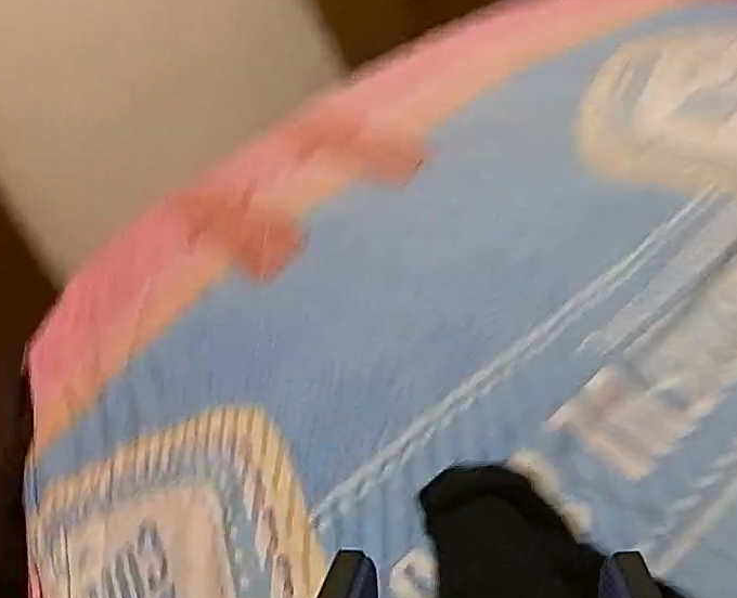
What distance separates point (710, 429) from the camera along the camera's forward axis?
0.210 meters

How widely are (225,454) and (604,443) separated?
19.5 cm

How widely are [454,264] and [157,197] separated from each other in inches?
79.71

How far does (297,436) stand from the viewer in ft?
1.033

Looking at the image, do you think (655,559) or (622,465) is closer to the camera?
(655,559)

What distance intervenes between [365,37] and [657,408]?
2080 millimetres

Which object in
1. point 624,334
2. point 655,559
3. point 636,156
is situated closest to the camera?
point 655,559

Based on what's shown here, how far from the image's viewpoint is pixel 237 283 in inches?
18.72

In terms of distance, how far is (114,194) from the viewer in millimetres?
2138

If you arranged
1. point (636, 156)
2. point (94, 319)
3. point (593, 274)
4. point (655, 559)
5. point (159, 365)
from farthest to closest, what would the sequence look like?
point (94, 319) > point (159, 365) > point (636, 156) > point (593, 274) > point (655, 559)

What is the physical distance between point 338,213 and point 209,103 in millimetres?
1909

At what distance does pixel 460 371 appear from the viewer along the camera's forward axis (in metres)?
0.298

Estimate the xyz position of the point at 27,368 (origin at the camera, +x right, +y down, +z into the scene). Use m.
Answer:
(-0.323, 0.053, 0.565)

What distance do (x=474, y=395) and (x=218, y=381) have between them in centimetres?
17.5

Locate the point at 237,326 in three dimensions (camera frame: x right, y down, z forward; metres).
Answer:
(-0.085, 0.016, 0.428)

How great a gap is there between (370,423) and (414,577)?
0.297ft

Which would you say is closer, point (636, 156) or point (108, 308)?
point (636, 156)

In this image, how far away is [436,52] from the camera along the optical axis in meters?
0.688

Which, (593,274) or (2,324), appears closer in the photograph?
(593,274)

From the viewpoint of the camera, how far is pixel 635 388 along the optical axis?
9.53 inches

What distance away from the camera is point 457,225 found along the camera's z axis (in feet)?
1.344

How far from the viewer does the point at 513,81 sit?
21.94 inches

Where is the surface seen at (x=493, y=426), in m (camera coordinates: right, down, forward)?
(0.050, 0.051, 0.261)
